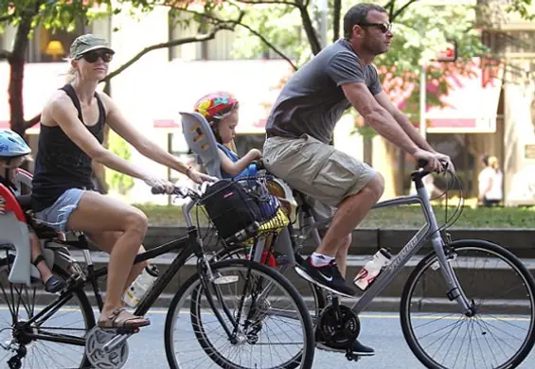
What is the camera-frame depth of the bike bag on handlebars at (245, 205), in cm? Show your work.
Edges: (215, 228), (278, 200)
Actual size across the view ≈ 31.9 cm
Apparent size = √((278 - 215)² + (228 - 200)²) = 69 px
Focal length ≈ 2070 px
Depth = focal length · actual size / apparent size = 2070 · 31.9 / 69 = 957.0 cm
